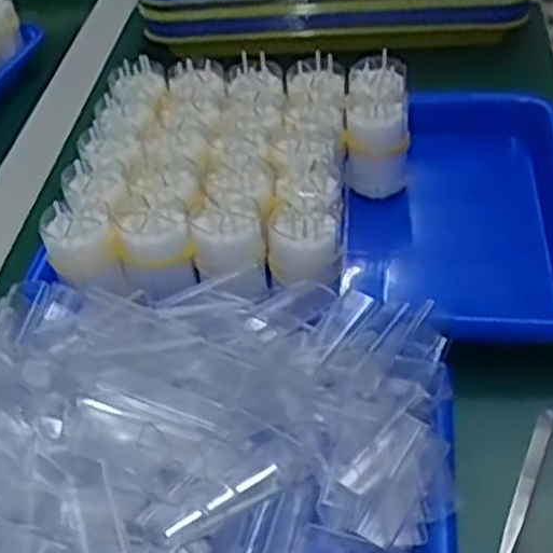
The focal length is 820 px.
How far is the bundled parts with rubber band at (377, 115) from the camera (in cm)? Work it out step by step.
Edge pixels: (383, 50), (383, 199)
Real size ≈ 10.4 cm
Size in pixels = 199 - 50 = 149 px
Depth = focal length × real size / size in pixels = 820 × 10.4 / 149 = 57.2 cm
